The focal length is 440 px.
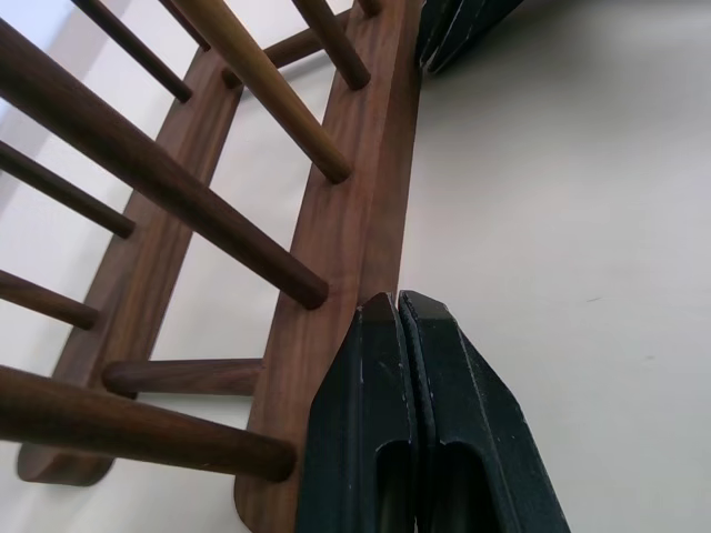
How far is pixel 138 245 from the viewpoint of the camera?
180 millimetres

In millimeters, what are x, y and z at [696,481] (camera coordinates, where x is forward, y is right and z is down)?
(73, 57, 35)

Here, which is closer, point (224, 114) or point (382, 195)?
point (382, 195)

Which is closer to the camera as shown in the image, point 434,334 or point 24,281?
point 434,334

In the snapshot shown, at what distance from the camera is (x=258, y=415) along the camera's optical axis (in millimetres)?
108

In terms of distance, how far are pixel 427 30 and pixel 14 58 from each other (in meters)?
0.123

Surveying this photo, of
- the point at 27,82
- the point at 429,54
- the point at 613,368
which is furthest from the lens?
the point at 429,54

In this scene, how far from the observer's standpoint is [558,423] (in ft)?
0.284

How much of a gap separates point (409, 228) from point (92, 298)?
13.8cm

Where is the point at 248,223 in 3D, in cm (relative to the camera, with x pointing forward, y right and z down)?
(9.1, -2.3, -1.0)

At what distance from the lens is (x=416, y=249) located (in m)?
0.124

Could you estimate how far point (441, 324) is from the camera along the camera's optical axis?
0.256ft

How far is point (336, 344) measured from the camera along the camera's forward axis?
104 mm

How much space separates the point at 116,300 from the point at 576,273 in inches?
6.30

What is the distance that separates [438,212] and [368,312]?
5.2 cm

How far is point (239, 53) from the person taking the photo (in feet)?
0.308

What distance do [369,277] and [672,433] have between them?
6.9cm

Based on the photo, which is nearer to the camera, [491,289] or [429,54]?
[491,289]

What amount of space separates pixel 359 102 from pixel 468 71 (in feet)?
0.128

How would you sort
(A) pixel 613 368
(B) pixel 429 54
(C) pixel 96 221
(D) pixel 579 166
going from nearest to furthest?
(A) pixel 613 368 → (D) pixel 579 166 → (B) pixel 429 54 → (C) pixel 96 221

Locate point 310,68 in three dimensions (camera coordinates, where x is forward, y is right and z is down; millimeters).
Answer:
(199, -21, -93)

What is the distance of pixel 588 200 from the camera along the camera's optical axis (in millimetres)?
105

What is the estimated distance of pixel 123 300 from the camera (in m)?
0.168
